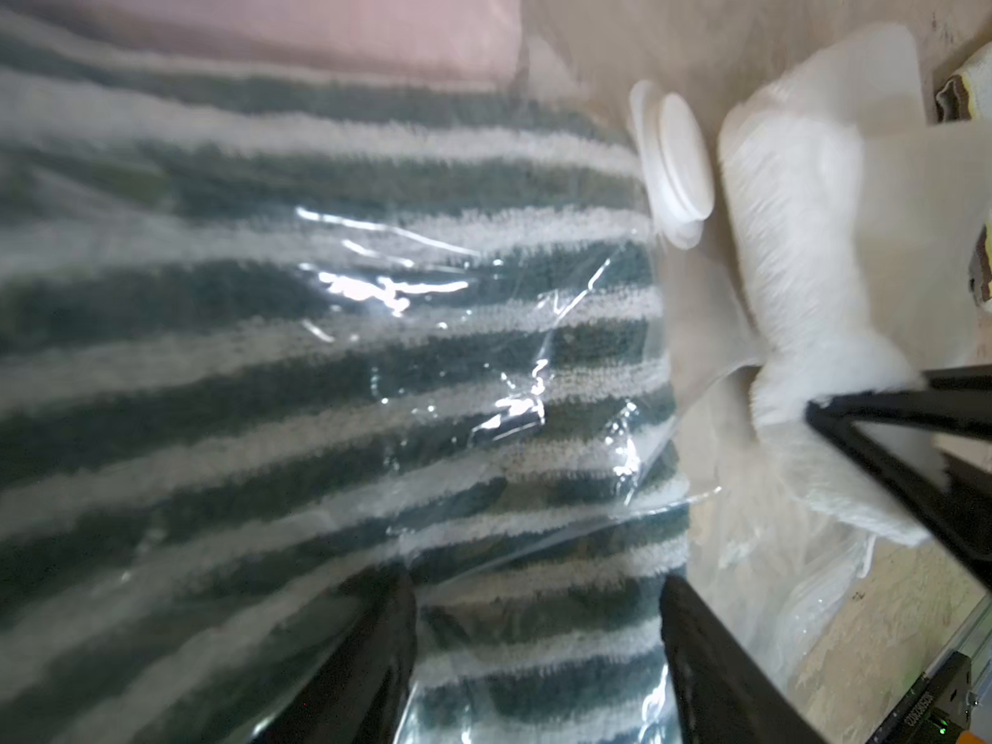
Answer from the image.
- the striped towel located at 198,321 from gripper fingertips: 84 mm.
